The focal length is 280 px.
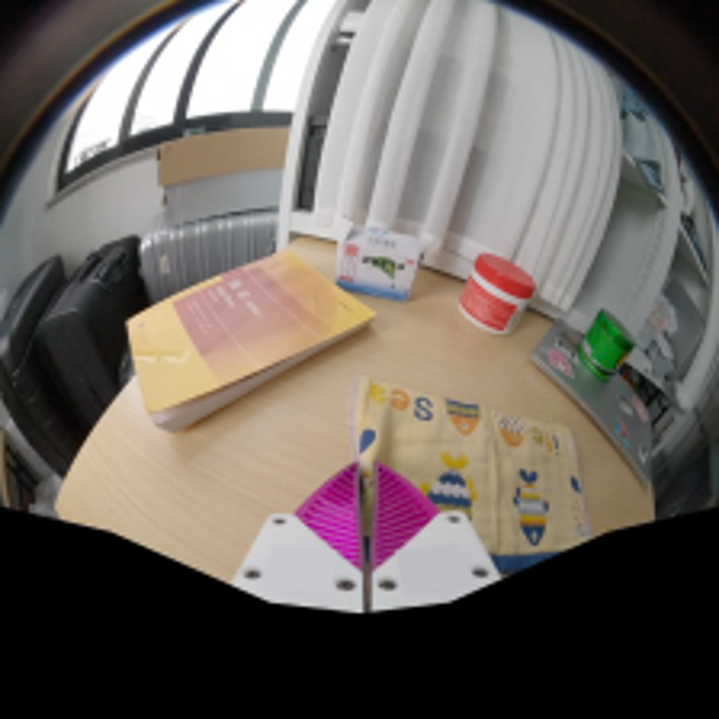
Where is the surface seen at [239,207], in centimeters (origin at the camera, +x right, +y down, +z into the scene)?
(-31.1, -39.0, 59.7)

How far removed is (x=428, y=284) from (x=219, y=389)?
0.361 meters

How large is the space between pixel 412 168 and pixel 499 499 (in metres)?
0.423

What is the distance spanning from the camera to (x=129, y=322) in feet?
0.739

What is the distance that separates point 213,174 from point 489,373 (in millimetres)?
703

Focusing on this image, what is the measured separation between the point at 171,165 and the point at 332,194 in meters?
0.442

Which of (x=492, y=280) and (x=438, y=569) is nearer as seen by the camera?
(x=438, y=569)

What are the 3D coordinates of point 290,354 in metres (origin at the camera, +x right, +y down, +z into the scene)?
(-0.059, -0.004, 0.236)

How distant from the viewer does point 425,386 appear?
0.889 ft

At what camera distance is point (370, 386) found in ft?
0.809

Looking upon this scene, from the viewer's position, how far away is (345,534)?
0.086m

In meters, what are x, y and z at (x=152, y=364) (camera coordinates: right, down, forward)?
(-0.176, 0.005, 0.190)

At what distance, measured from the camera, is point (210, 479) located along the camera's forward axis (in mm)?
163

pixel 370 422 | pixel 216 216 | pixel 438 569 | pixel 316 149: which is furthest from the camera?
pixel 216 216

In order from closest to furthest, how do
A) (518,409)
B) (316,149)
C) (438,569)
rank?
(438,569) → (518,409) → (316,149)

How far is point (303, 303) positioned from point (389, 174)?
8.89 inches

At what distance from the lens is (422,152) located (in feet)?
1.053

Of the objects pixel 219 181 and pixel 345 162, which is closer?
pixel 345 162

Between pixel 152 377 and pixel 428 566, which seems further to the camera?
pixel 152 377

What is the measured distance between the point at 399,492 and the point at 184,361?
19.5cm

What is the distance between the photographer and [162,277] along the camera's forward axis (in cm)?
55.7

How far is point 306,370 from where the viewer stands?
25.6 cm

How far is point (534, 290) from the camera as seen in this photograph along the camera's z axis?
12.87 inches
